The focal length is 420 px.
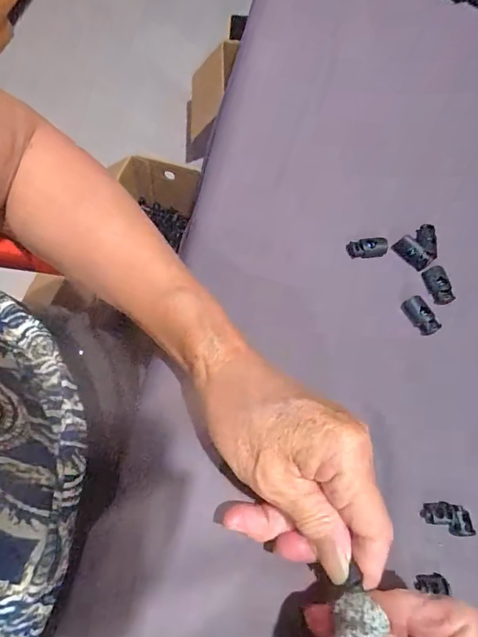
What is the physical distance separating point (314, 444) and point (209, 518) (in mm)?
85

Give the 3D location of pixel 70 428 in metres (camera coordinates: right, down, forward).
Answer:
(-0.107, 0.070, 0.268)

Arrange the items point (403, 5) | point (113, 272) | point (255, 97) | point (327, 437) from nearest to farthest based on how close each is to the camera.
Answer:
1. point (327, 437)
2. point (113, 272)
3. point (403, 5)
4. point (255, 97)

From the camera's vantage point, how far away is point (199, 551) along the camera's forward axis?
22.5 centimetres

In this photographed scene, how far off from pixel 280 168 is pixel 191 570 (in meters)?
0.931

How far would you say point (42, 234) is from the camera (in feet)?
0.901

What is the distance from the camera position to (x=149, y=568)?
0.221 meters

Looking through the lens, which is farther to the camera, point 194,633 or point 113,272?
point 113,272

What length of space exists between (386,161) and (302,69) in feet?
1.054

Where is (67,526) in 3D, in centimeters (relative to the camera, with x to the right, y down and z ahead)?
(-9.9, 12.0, 24.3)

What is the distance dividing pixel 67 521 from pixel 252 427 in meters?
0.134

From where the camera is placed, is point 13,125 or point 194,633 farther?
point 13,125

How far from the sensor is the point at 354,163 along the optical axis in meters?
0.932

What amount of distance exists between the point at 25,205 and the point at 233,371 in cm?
17.6

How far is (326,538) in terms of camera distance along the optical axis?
0.195 metres

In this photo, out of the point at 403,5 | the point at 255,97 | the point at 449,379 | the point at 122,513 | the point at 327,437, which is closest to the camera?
the point at 327,437

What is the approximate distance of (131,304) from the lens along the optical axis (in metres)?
0.255

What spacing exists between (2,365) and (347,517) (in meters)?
0.216

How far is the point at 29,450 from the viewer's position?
0.807ft

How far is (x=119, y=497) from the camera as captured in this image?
0.789 feet

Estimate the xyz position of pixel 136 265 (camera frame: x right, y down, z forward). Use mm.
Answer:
(-61, -31, 250)

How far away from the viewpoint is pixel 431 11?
1.809 ft

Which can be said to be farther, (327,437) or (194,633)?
(194,633)
